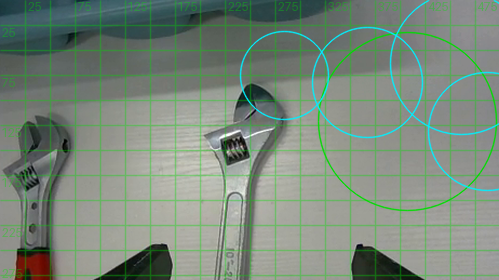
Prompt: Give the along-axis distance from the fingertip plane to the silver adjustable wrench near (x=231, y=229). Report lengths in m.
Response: Approx. 0.120 m.

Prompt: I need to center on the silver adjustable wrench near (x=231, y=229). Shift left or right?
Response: Confirmed: left.

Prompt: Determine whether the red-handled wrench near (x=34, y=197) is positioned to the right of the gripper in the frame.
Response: no

